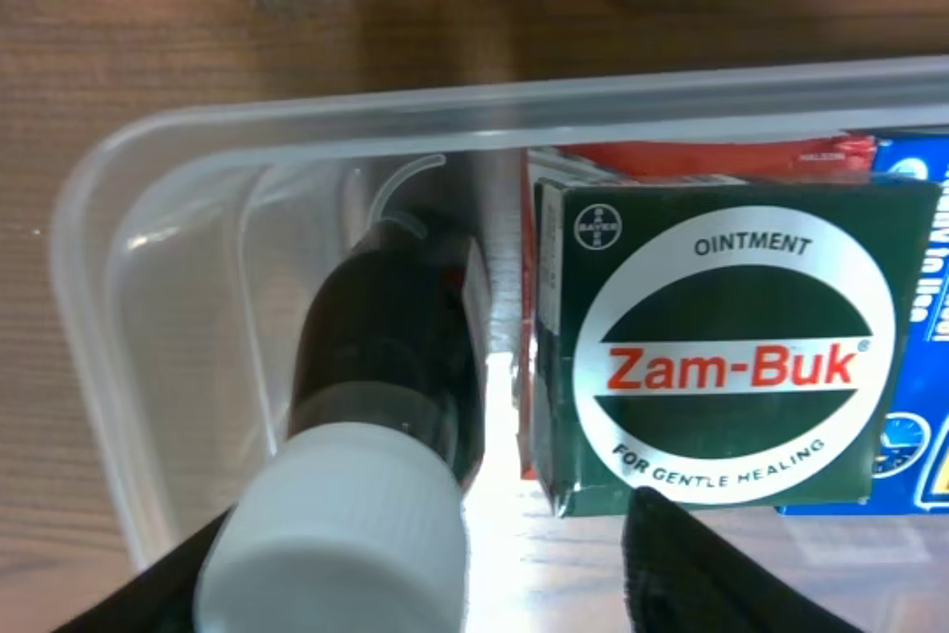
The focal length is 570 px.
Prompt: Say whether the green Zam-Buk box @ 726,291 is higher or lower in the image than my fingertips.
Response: Higher.

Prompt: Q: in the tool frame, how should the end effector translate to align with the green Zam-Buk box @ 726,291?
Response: Right by 50mm, up by 33mm.

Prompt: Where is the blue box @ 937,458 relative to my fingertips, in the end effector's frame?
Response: Right by 132mm, down by 27mm, forward by 47mm.

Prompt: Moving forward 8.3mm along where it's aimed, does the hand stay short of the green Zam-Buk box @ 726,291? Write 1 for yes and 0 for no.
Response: 1

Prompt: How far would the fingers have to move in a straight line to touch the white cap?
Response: 40mm.

